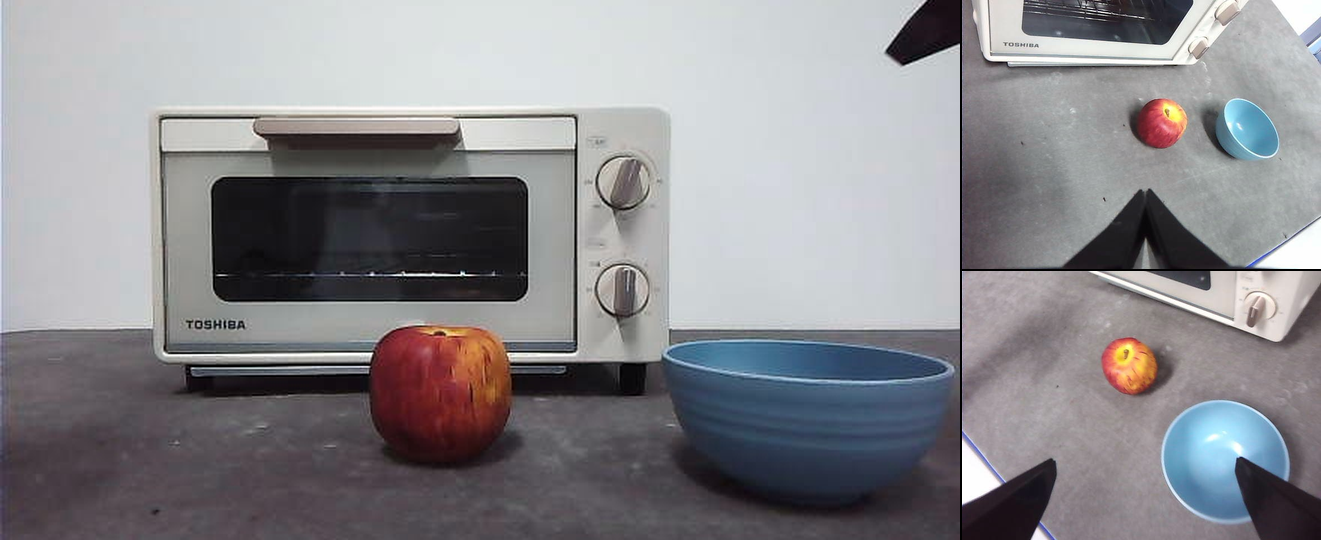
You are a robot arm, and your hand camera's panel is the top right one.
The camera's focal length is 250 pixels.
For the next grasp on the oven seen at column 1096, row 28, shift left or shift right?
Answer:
Left
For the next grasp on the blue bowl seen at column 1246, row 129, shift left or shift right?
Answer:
Right
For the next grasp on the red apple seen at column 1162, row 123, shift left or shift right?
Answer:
Right
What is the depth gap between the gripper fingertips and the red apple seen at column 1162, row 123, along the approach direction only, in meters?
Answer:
0.241 meters
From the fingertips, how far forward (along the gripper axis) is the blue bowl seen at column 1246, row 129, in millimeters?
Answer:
380 millimeters
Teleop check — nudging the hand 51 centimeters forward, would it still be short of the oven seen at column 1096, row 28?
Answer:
No
